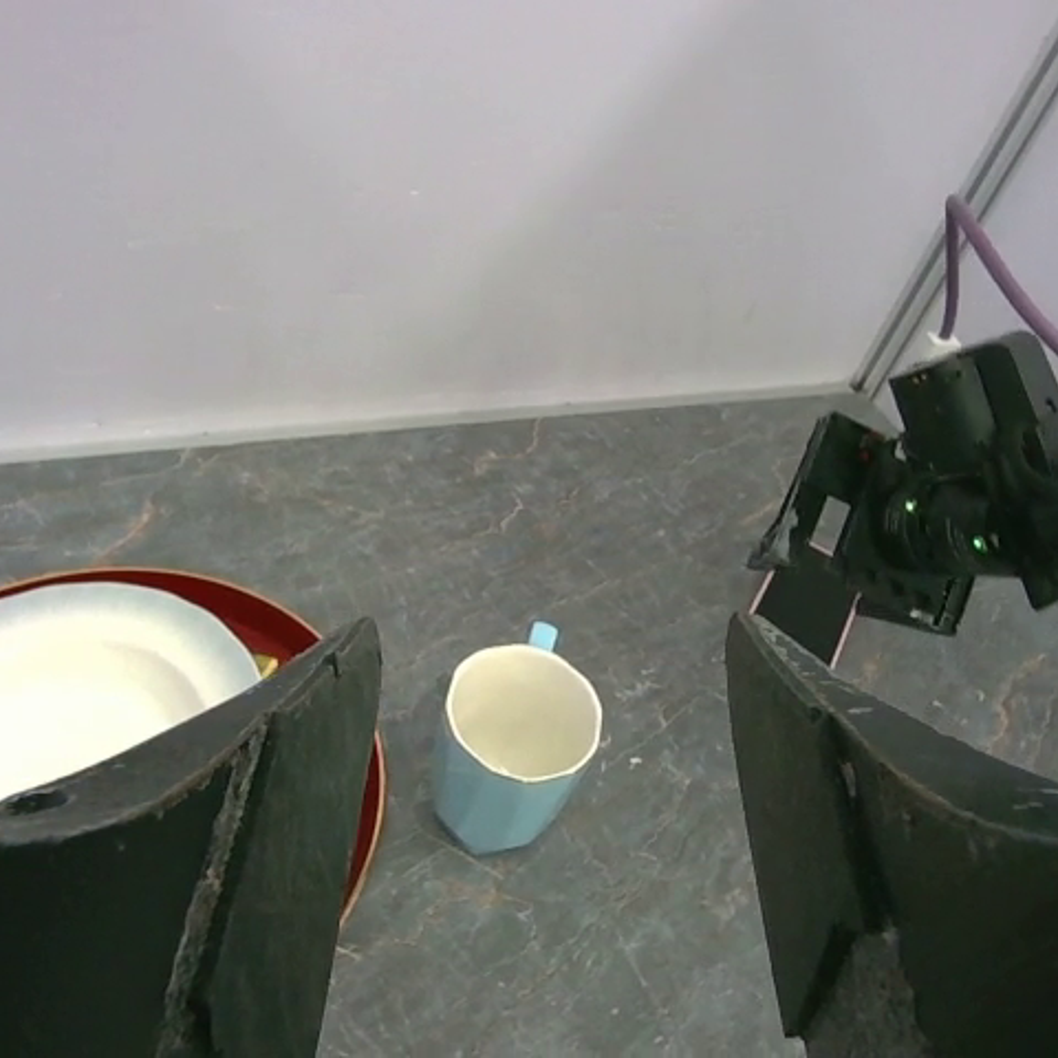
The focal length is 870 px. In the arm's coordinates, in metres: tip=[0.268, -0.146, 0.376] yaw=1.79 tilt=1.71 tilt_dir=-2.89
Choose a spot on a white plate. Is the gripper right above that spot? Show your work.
White plate: at (45, 682)
Where the gripper would land: below the picture
Offset right in the picture ≈ -0.209 m
Offset up in the picture ≈ 0.181 m
Picture right, in the arm's axes = (cos(yaw), sin(yaw)) = (cos(1.79), sin(1.79)) = (-0.217, 0.976)
Picture up, in the arm's axes = (-sin(yaw), cos(yaw)) = (-0.976, -0.217)
Move = offset right * picture right + offset up * picture up = -0.209 * (-0.217, 0.976) + 0.181 * (-0.976, -0.217) = (-0.131, -0.243) m
Goal = tip + move = (0.268, -0.146) + (-0.131, -0.243) = (0.137, -0.389) m
Length of the move = sqrt((-0.131)^2 + (-0.243)^2) = 0.276 m
Lined up (within 0.02 m)? 0.276 >= 0.02, so no
